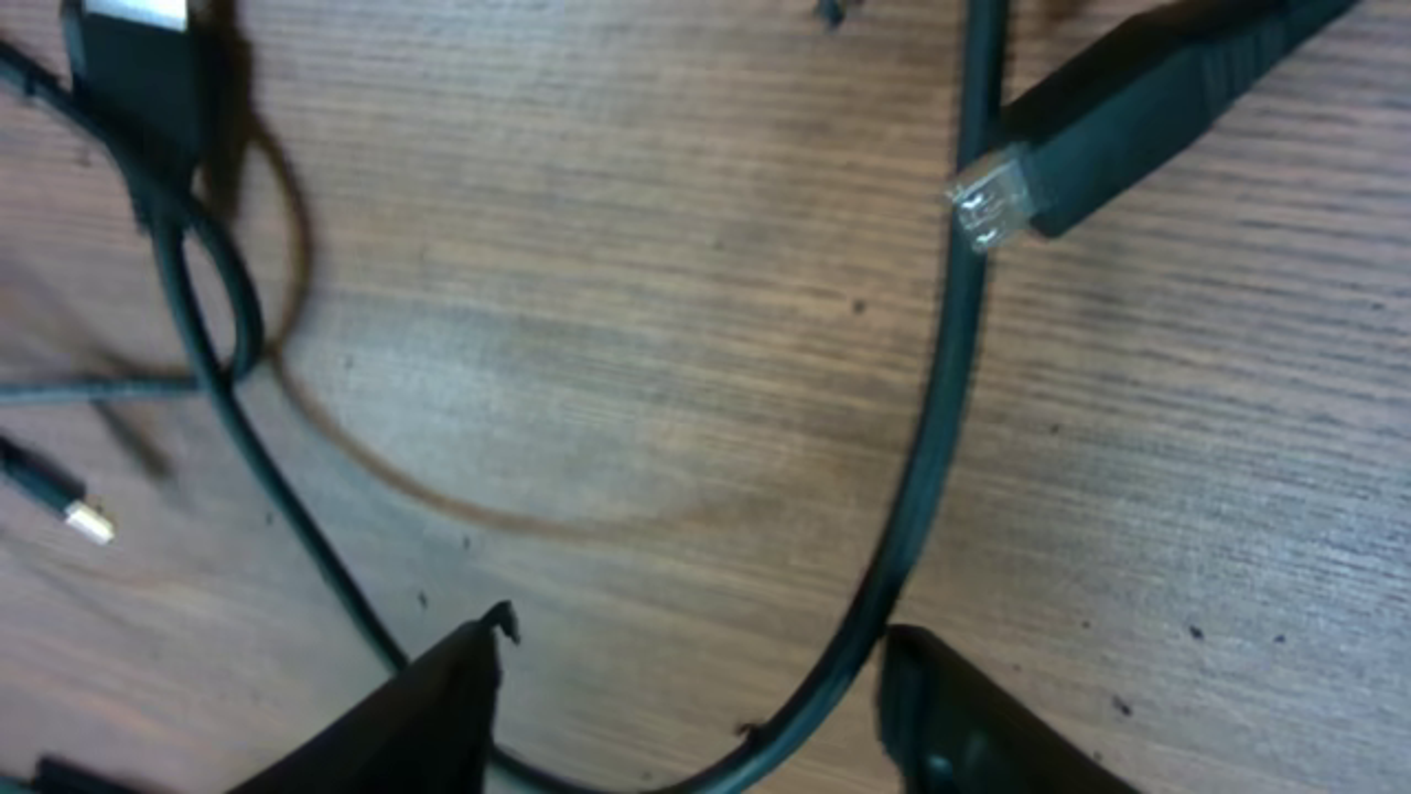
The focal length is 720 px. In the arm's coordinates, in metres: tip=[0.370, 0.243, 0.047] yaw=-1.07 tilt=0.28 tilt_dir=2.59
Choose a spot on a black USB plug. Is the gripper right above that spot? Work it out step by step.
Black USB plug: at (1138, 95)
Going straight down, the gripper lands at: (770, 421)
Error right in the picture ≈ 0.041 m
Error up in the picture ≈ 0.067 m
Picture right, in the arm's axes = (cos(yaw), sin(yaw)) = (cos(-1.07), sin(-1.07)) = (0.480, -0.877)
Picture up, in the arm's axes = (-sin(yaw), cos(yaw)) = (0.877, 0.480)
Move = error right · picture right + error up · picture up = 0.041 · (0.480, -0.877) + 0.067 · (0.877, 0.480) = (0.078, -0.004) m
Goal = tip + move = (0.370, 0.243) + (0.078, -0.004) = (0.448, 0.239) m
Length of the move = √(0.078² + (-0.004)²) = 0.078 m
Lined up (within 0.02 m)? 0.078 ≥ 0.02, so no
